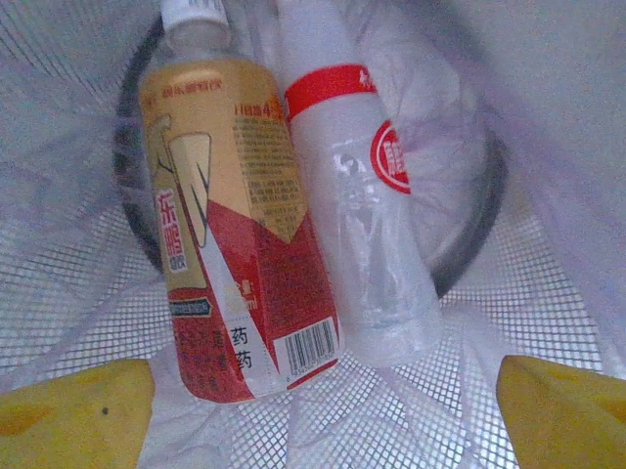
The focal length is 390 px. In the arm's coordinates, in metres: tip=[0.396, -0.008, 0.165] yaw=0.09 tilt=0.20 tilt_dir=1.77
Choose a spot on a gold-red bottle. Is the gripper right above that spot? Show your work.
Gold-red bottle: at (235, 234)
Where the gripper would land: (327, 263)
Gap right in the picture ≈ -0.036 m
Gap up in the picture ≈ 0.020 m
Picture right, in the arm's axes = (cos(yaw), sin(yaw)) = (cos(0.09), sin(0.09)) = (0.996, 0.090)
Picture up, in the arm's axes = (-sin(yaw), cos(yaw)) = (-0.090, 0.996)
Move = gap right · picture right + gap up · picture up = -0.036 · (0.996, 0.090) + 0.020 · (-0.090, 0.996) = (-0.038, 0.017) m
New position = tip + move = (0.396, -0.008) + (-0.038, 0.017) = (0.358, 0.009) m
Length of the move = √((-0.038)² + 0.017²) = 0.042 m
Lined up (within 0.02 m)? 0.042 ≥ 0.02, so no
